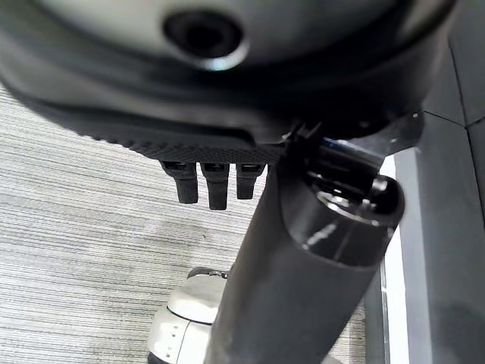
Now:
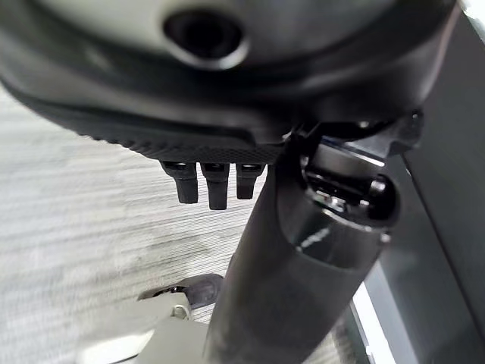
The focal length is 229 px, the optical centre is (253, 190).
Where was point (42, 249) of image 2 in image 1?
[118, 187]
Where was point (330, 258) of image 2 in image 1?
on the gripper
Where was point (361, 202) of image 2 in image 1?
on the gripper
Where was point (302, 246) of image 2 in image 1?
moved
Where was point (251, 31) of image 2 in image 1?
on the gripper
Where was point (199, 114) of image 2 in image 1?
on the gripper
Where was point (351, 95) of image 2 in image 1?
on the gripper
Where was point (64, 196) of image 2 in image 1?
hidden
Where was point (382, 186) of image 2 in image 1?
on the gripper
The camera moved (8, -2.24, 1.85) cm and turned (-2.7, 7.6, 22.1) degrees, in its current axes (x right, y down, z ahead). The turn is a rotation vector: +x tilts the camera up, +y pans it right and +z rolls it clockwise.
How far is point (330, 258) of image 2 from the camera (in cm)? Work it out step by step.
In image 1: it moves with the camera, so can't triangulate
Depth by eye ≈ 6.7 cm
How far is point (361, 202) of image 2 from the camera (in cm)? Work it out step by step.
In image 1: it moves with the camera, so can't triangulate
Depth by eye ≈ 7.0 cm
